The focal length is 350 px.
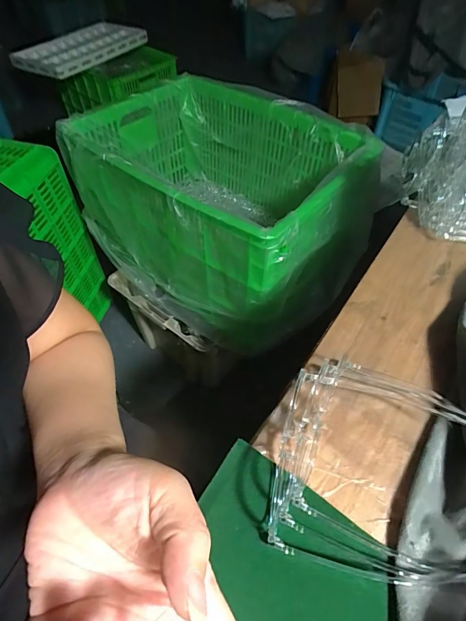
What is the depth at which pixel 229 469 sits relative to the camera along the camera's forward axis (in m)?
0.306

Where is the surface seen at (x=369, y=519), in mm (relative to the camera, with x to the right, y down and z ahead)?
(112, 172, 289)

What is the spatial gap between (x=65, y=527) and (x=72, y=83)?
2.039m

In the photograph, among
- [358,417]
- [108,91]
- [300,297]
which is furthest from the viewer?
[108,91]

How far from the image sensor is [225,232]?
64.1cm

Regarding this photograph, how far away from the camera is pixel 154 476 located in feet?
0.515

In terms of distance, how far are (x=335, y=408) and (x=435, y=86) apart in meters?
1.843

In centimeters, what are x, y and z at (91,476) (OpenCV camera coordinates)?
(-6.6, 7.7, 16.4)

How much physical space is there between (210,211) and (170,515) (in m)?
0.552

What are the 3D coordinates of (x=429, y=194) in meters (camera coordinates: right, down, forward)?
(0.299, -0.176, 0.536)

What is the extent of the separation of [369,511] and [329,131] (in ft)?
2.636

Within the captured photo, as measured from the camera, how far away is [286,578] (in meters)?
0.264

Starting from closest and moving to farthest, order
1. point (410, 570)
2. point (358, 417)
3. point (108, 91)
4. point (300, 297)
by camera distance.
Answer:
point (410, 570) → point (358, 417) → point (300, 297) → point (108, 91)

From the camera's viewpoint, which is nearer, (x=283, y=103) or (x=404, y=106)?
(x=283, y=103)

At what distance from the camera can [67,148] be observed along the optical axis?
2.658 ft

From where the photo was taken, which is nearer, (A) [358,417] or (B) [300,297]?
(A) [358,417]

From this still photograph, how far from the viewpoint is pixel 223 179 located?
3.551 feet

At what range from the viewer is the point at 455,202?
49.6cm

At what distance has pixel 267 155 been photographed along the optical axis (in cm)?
95.8

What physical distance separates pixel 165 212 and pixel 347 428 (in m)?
0.550

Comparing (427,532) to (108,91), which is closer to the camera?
(427,532)

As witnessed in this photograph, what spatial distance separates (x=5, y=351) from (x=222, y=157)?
923 millimetres

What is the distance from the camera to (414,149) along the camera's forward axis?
1.876 ft
